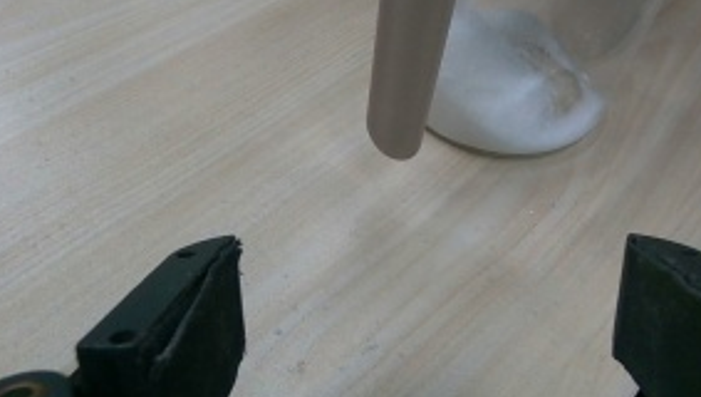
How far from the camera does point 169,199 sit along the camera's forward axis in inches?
6.49

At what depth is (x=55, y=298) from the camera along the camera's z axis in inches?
5.66

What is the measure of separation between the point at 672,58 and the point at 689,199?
78 millimetres

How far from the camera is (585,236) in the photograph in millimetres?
160

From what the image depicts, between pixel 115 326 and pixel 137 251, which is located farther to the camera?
pixel 137 251

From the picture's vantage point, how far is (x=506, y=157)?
179mm

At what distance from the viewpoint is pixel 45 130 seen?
7.12 inches

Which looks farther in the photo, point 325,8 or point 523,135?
point 325,8

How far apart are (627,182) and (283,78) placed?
0.412 ft

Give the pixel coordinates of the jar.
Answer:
(538, 43)

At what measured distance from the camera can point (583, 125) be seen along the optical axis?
0.602 ft

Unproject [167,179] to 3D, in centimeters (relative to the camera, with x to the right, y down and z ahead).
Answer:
(-5.6, -0.5, 16.9)

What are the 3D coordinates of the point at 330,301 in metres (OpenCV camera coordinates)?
(-0.005, 0.028, 0.145)

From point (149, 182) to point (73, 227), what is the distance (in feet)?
0.080

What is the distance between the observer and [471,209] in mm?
165

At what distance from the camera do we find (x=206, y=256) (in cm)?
8.7

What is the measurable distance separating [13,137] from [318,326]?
0.117 metres

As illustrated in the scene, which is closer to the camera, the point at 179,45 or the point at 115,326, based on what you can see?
the point at 115,326
